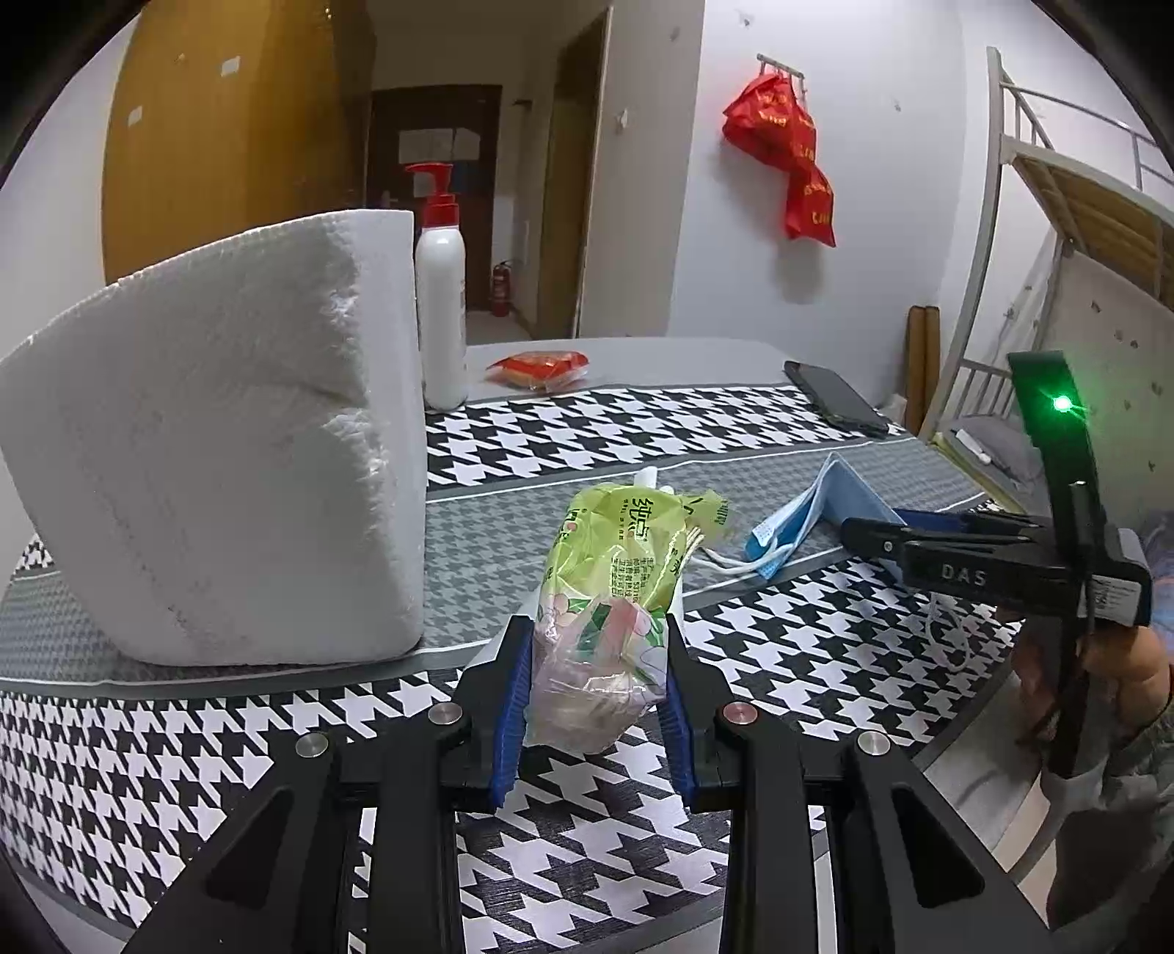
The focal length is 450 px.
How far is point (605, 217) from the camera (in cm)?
159.3
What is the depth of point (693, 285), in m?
1.274
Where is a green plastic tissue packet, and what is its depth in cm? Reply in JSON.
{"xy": [621, 548], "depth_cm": 11.5}
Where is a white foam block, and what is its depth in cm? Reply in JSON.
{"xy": [213, 432], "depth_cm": 9.1}
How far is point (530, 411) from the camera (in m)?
0.352
